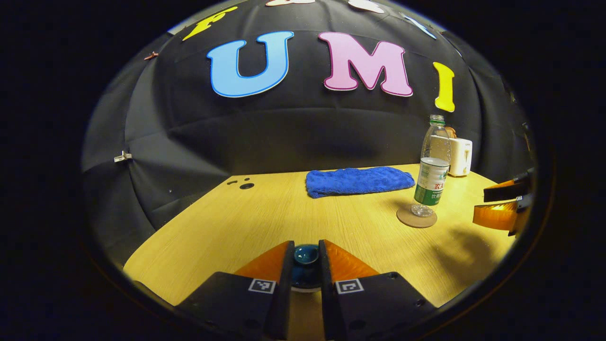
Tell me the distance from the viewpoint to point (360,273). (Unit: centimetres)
7.7 cm.
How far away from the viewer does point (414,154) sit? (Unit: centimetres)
53.4 cm.
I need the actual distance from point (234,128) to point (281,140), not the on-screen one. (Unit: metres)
0.188 m.
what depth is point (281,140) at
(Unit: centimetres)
52.8 cm.
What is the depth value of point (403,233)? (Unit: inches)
8.1 in.
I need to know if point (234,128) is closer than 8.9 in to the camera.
No.
